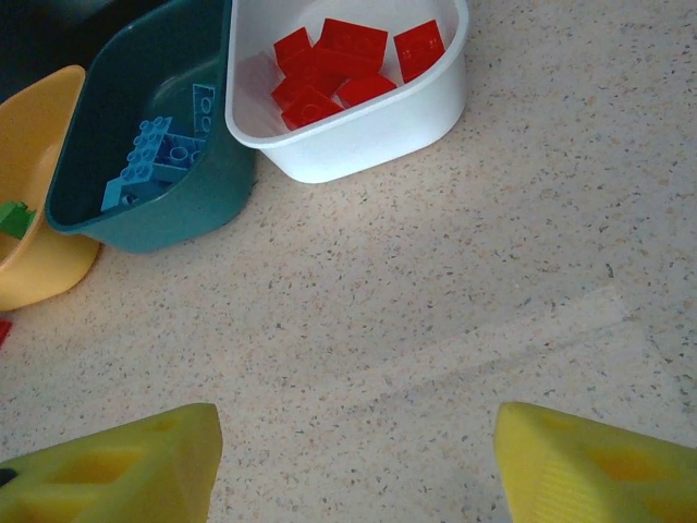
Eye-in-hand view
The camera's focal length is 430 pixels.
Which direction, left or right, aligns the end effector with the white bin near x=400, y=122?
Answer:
Right.
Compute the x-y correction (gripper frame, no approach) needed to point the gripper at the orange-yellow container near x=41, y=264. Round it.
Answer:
Left by 25 centimetres, down by 8 centimetres.
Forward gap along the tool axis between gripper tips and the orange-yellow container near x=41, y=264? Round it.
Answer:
About 23 centimetres.
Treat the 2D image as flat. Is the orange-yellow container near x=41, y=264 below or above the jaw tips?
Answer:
Above.
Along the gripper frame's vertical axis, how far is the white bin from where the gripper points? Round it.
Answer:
Up by 4 centimetres.
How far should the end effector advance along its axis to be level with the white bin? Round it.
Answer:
About 20 centimetres.
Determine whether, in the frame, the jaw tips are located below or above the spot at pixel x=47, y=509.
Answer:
Above.
